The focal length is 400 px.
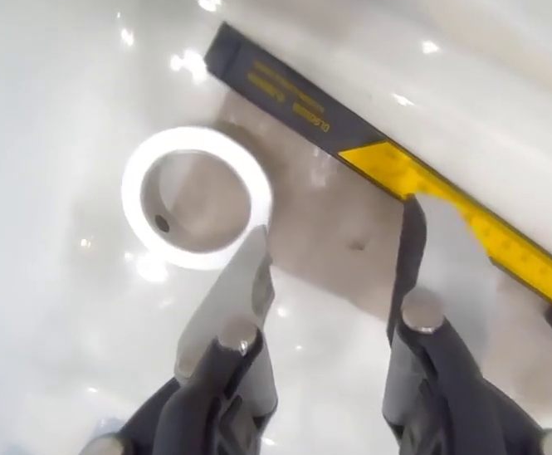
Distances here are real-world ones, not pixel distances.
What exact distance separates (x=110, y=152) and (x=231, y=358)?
9.8 cm

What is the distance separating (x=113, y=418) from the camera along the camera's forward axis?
0.200 meters

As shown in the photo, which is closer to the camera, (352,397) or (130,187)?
(130,187)

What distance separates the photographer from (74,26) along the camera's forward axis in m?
0.138

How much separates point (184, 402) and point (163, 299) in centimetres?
9.9

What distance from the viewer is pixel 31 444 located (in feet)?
0.698

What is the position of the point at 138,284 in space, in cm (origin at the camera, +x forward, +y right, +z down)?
(17.0, -5.5, 2.3)

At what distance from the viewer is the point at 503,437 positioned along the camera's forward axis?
6.1 cm

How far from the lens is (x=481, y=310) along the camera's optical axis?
9.2 centimetres

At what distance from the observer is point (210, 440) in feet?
0.228

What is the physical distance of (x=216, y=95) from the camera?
0.139 meters

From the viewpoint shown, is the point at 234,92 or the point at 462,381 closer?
the point at 462,381

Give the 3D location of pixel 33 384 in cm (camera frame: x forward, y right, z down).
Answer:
(19.6, -11.0, 7.2)

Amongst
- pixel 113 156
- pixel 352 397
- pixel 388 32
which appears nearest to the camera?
pixel 388 32

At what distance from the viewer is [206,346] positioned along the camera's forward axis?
0.090 meters

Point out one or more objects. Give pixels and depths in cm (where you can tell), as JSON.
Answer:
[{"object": "digital caliper", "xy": [367, 146], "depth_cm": 13.1}, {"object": "metal ring", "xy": [197, 198]}]

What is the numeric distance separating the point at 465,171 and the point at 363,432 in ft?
0.445

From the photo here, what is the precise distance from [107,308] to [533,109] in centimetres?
18.3
